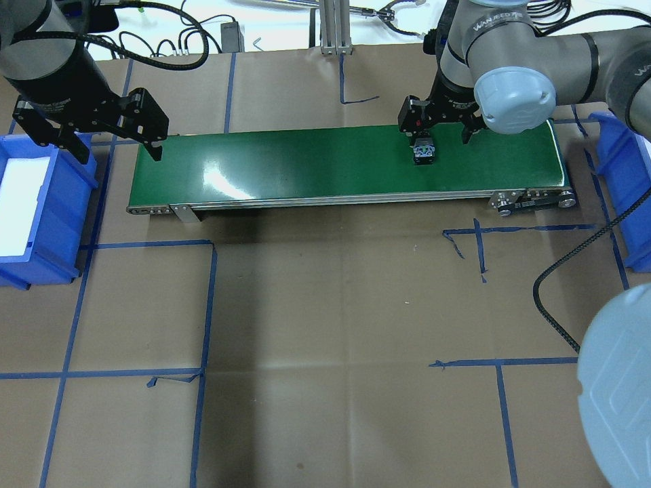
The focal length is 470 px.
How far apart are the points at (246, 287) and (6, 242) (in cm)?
45.9
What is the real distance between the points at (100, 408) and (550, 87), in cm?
79.9
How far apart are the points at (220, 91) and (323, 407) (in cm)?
70.3
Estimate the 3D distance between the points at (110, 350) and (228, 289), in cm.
22.4
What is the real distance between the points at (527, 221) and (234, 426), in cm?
62.6
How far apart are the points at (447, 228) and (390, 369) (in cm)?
28.2
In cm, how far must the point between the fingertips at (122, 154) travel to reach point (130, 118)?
7.6
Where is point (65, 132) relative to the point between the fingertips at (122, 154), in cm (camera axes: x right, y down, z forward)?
-2.9, -1.1, -7.3
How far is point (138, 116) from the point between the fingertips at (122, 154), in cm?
10.4
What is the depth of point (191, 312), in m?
0.839
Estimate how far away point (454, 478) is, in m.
0.712
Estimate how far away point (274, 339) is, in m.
0.812
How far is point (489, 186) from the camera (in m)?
0.833
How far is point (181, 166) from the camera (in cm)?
88.8
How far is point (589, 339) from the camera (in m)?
0.275
